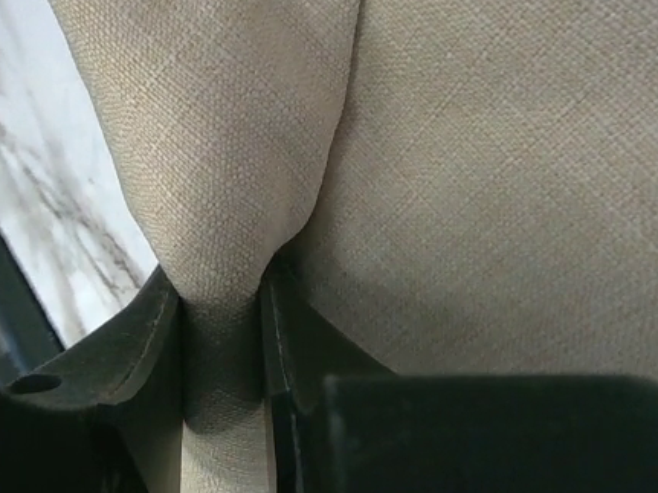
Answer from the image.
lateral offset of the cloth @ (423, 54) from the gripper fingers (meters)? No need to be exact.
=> Right: 0.04 m.
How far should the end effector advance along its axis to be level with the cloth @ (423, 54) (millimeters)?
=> 6 mm.
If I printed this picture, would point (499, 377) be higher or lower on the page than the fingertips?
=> Lower.
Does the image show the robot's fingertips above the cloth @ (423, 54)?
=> No.
